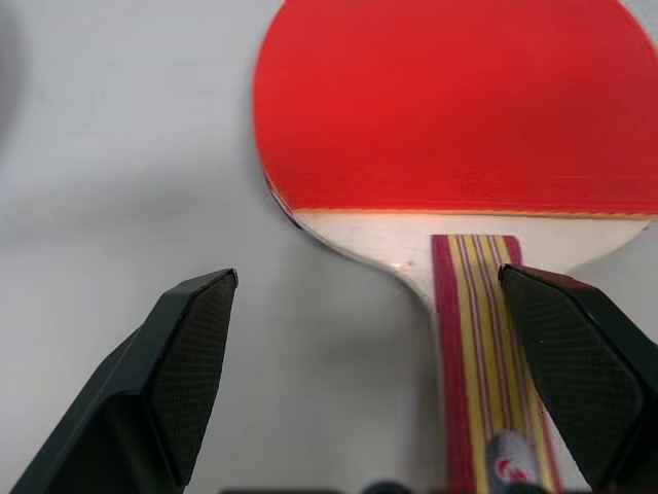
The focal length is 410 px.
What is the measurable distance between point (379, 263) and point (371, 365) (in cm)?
3.1

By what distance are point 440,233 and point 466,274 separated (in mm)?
19

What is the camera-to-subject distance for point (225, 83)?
16.9 cm

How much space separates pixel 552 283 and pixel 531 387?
33mm

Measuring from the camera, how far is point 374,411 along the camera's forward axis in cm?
11.5

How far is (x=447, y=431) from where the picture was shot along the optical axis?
0.102 metres

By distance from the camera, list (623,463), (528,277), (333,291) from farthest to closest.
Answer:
(333,291), (528,277), (623,463)

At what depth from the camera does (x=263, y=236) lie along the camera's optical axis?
0.140 m

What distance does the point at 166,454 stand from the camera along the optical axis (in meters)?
0.064

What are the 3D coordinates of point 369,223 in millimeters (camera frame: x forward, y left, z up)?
(130, -15, 7)

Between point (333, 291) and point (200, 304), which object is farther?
point (333, 291)

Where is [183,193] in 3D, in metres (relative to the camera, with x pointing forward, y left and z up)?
(0.148, 0.051, 0.019)

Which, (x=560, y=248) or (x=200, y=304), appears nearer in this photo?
(x=200, y=304)

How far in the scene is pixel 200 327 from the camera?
7.8 cm

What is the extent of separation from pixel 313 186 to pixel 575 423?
96mm

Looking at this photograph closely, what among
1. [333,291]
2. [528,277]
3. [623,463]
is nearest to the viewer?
[623,463]

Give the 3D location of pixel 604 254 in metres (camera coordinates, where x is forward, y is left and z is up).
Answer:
(0.128, -0.089, -0.003)

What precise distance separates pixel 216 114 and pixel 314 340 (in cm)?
9.9

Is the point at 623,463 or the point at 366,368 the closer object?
the point at 623,463

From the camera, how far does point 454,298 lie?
110 mm

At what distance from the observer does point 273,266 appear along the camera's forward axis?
136 mm

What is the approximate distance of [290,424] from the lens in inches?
4.44

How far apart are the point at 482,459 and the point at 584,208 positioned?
8.8 centimetres
